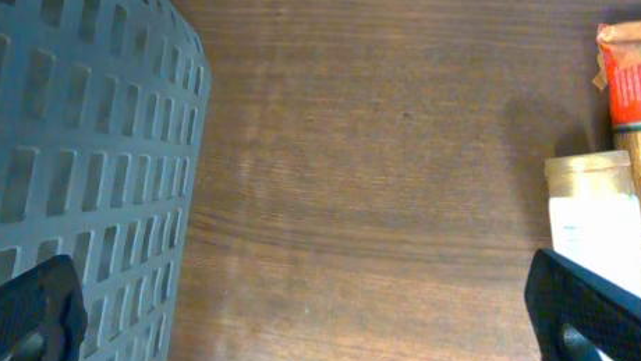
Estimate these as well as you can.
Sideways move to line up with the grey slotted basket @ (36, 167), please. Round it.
left by 10 cm
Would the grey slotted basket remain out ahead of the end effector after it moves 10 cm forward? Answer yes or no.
no
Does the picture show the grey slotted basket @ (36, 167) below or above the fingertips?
above
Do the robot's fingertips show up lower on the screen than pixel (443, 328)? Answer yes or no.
no
